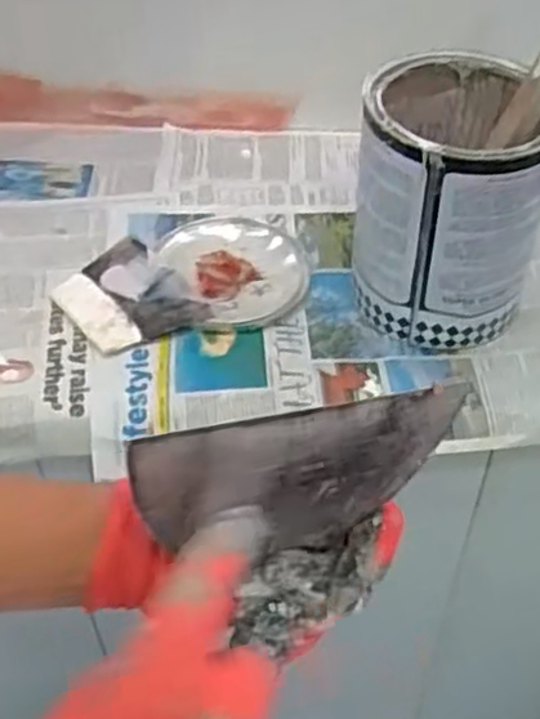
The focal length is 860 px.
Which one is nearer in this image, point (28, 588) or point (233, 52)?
point (28, 588)

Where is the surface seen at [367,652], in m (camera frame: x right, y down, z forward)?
(0.133, 0.396, 1.154)

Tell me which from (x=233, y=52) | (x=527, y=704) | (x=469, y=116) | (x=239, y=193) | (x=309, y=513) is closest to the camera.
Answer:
(x=309, y=513)

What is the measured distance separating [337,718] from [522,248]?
868 millimetres

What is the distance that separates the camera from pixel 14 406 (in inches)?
28.80

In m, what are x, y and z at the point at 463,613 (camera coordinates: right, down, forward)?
(0.250, 0.329, 1.092)

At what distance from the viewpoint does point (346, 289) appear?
82.0 centimetres

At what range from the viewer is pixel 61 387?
0.744 m

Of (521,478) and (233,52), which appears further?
(233,52)

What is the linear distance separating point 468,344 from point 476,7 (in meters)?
0.501

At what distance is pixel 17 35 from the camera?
1.112m

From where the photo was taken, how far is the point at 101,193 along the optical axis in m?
0.949

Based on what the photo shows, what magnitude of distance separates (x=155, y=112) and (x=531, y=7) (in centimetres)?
46.5

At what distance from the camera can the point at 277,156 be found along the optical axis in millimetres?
998

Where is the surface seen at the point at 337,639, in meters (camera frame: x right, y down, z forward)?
(0.090, 0.373, 1.143)

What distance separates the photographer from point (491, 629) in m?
1.115

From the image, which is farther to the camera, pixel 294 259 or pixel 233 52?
pixel 233 52

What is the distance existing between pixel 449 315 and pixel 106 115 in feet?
1.650

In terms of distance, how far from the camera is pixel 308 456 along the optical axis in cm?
36.1

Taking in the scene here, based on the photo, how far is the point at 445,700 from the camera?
1245 mm

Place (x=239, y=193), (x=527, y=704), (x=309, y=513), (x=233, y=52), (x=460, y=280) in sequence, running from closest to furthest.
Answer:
(x=309, y=513) < (x=460, y=280) < (x=239, y=193) < (x=233, y=52) < (x=527, y=704)

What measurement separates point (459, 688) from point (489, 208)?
830 mm

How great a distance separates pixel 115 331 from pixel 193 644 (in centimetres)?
53.7
